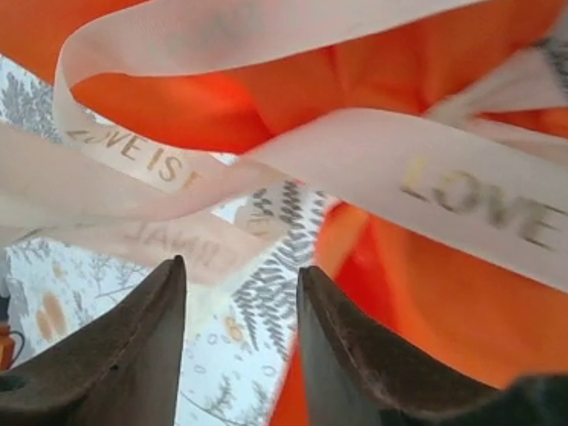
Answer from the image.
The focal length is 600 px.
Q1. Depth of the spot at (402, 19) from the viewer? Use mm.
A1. 125 mm

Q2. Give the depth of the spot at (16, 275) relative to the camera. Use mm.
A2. 551 mm

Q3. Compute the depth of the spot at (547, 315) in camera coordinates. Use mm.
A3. 151 mm

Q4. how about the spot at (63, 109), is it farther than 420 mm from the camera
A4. no

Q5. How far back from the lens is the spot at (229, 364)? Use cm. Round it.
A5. 33 cm

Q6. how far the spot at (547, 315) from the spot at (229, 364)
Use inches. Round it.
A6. 8 in

